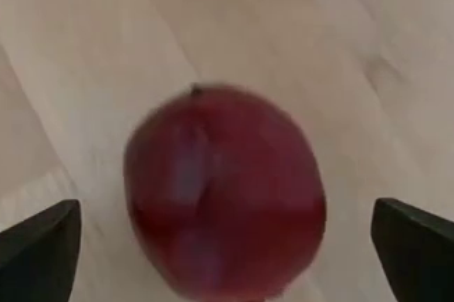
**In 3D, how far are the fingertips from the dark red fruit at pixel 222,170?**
0.028 m

